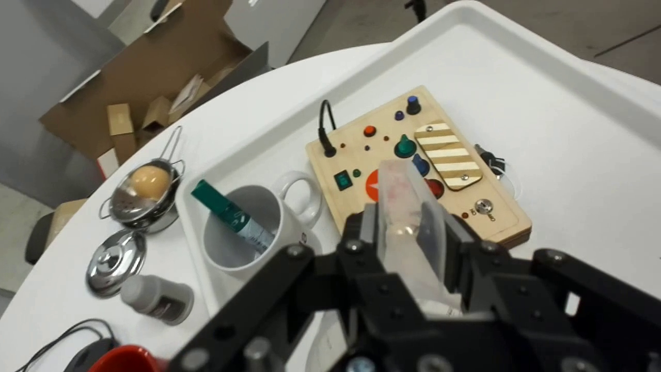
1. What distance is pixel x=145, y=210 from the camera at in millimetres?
Pixel x=145, y=210 sits about 504 millimeters away.
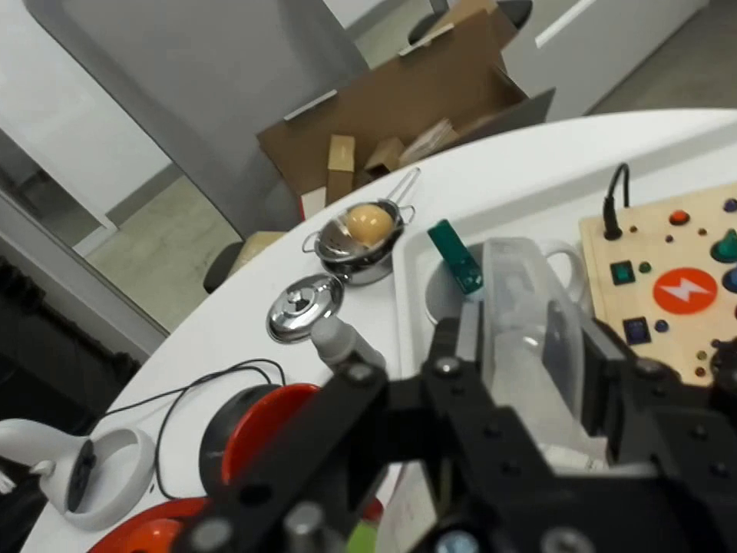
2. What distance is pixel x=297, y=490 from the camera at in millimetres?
Pixel x=297, y=490 sits about 92 millimeters away.
